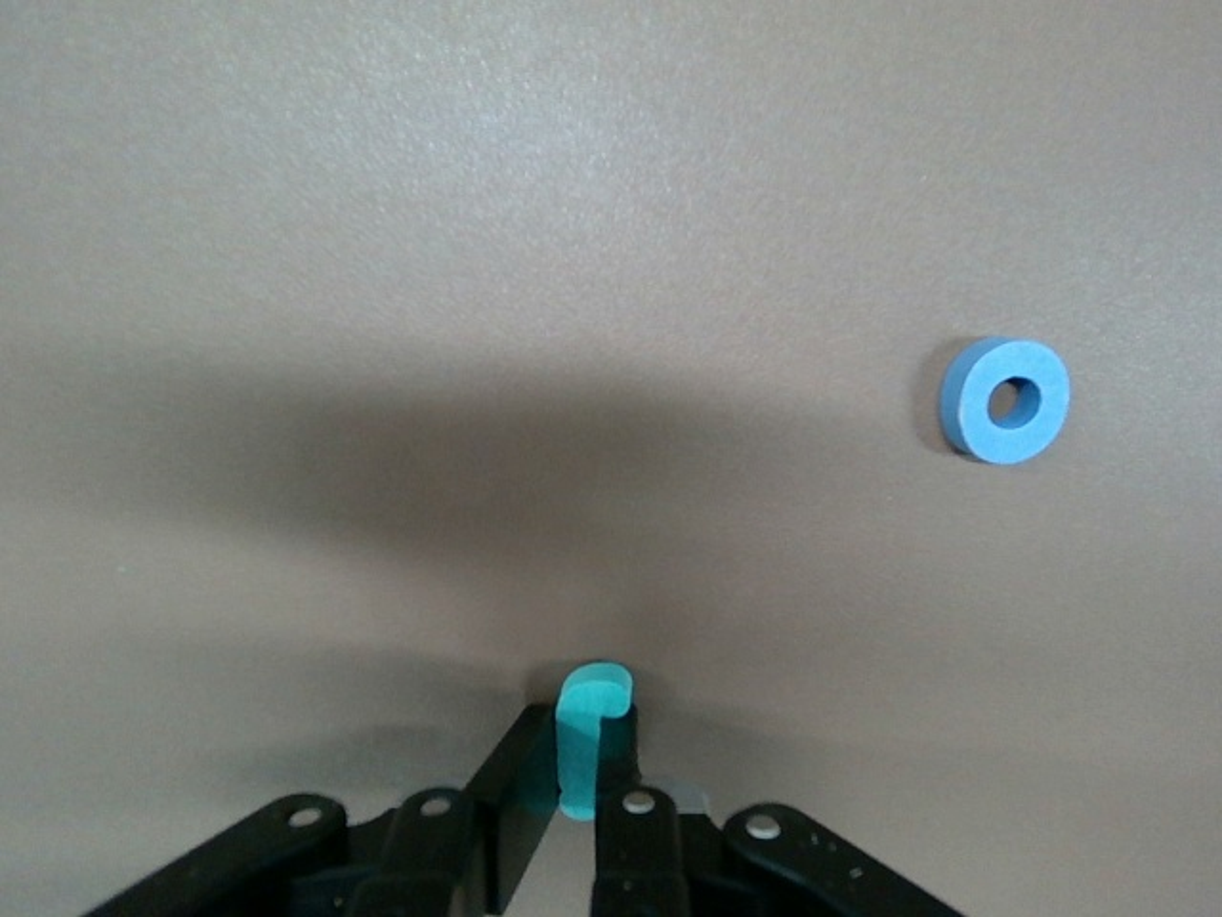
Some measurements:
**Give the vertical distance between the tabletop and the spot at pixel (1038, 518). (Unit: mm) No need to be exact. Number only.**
0

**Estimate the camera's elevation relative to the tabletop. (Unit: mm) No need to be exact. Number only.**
140

